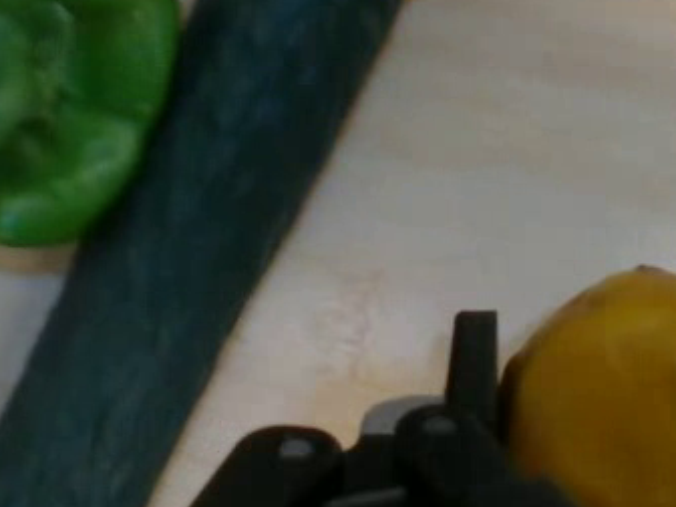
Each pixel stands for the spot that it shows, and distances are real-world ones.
d(point x=316, y=81, point x=588, y=143) - 62 millimeters
point x=93, y=3 distance from lens - 228 millimeters
depth reading for point x=588, y=143 - 265 millimeters
point x=93, y=3 to point x=127, y=51 dist - 11 millimeters
point x=316, y=81 range from camera - 254 millimeters
